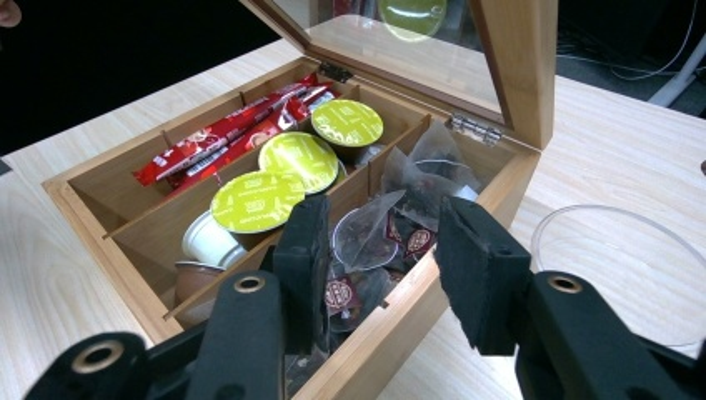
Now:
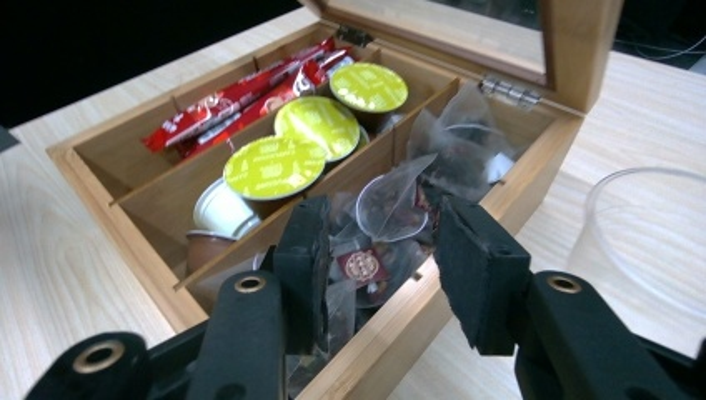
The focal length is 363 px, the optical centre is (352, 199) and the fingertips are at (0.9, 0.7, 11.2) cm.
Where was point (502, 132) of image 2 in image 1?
[468, 166]
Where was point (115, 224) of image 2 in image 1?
[108, 255]
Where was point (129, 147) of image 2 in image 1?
[121, 179]
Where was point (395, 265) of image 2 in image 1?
[367, 293]
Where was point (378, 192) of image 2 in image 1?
[353, 223]
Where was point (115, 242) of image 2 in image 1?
[108, 273]
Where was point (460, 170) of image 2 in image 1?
[428, 203]
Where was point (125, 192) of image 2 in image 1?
[118, 225]
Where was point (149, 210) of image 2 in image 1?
[140, 242]
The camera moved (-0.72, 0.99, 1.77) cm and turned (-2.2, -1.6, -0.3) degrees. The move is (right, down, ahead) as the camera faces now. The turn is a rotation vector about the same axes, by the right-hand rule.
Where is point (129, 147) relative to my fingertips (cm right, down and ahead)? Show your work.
In image 1: (121, 179)
Lens distortion: small
Corrected for the turn = (121, 179) rotated by (2.2, 1.6, 0.3) degrees = (135, 164)
Disparity in y = 164 − 147 = 17 px
Pixels from centre = 164 − 199 = -35 px
Depth = (focal length × move down − pixels from centre × move ahead) / disparity = (363 × 0.99 − (-35) × 1.77) / 17 = (359.37 − (-61.95)) / 17 = 421.32 / 17 = 24.8 cm
Right of the camera ≈ -15.4 cm
Down from the camera ≈ -3.6 cm
Offset = (right, down, depth) − fingertips = (-15.4, -3.6, 24.8) − (0.9, 0.7, 11.2) = (-16.3, -4.3, 13.6) cm
Between the fingers? no
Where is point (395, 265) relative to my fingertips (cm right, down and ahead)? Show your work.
In image 1: (367, 293)
Lens distortion: small
Corrected for the turn = (367, 293) rotated by (2.2, 1.6, 0.3) degrees = (377, 278)
Disparity in x = 377 − 395 = -18 px
Pixels from centre = 377 − 352 = 25 px
Depth = (focal length × move right − pixels from centre × move ahead) / disparity = (363 × (-0.72) − 25 × 1.77) / (-18) = (-261.36 − 44.25) / (-18) = -305.61 / (-18) = 17.0 cm
Right of the camera = (x − centre x) × depth / focal length = (395 − 352) × 17.0 / 363 = 2.0 cm
Down from the camera = (y − centre y) × depth / focal length = (265 − 199) × 17.0 / 363 = 3.1 cm
Offset = (right, down, depth) − fingertips = (2.0, 3.1, 17.0) − (0.9, 0.7, 11.2) = (1.1, 2.4, 5.8) cm
Between the fingers? no
